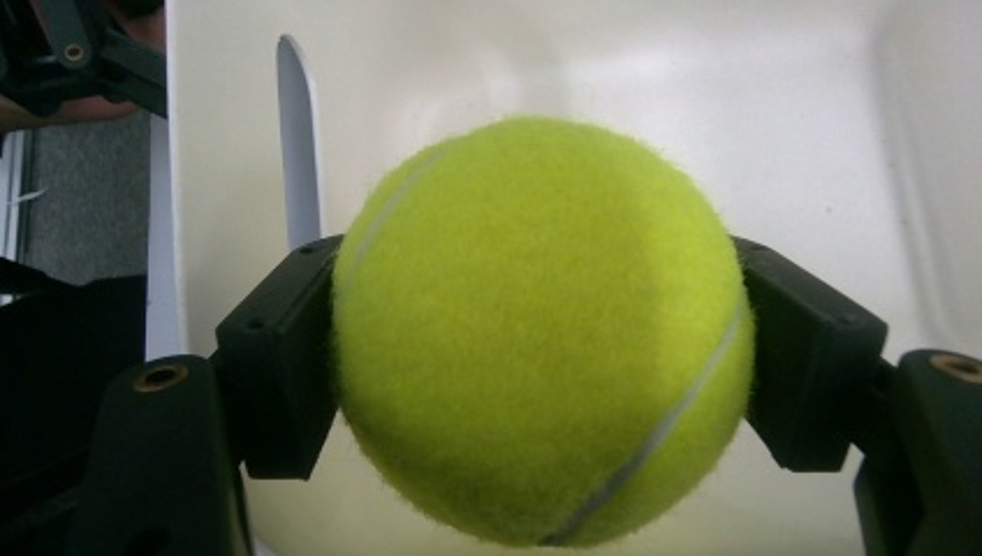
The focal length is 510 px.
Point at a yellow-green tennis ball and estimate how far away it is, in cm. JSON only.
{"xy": [543, 323], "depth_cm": 6.7}
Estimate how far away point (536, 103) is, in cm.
23.1
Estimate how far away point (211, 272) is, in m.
0.087
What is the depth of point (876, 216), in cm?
21.3
